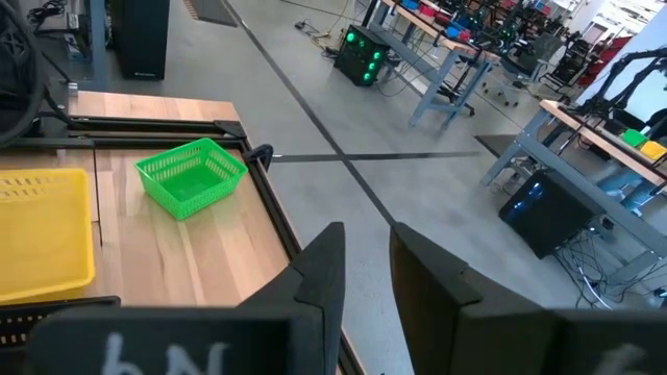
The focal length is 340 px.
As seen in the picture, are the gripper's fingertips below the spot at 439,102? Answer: Yes
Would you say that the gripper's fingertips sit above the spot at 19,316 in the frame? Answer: Yes
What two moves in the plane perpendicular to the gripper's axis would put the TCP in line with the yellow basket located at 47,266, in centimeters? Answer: Left by 33.9 centimetres and down by 16.6 centimetres
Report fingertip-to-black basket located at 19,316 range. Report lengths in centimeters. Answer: 36.1 centimetres
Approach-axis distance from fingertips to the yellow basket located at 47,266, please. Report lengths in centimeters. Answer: 22.6 centimetres
